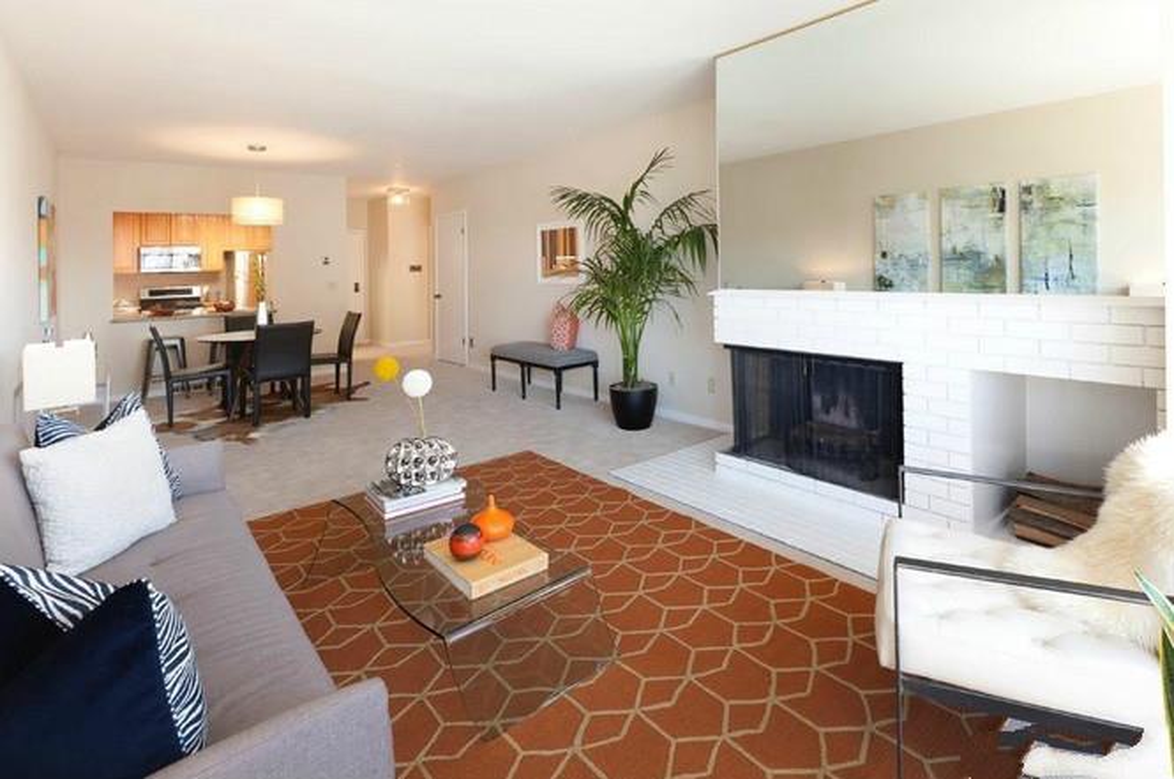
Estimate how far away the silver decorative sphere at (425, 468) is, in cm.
265.2
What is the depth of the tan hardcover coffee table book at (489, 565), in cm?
208.2
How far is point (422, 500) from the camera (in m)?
2.59
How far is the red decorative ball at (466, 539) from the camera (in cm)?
210.7
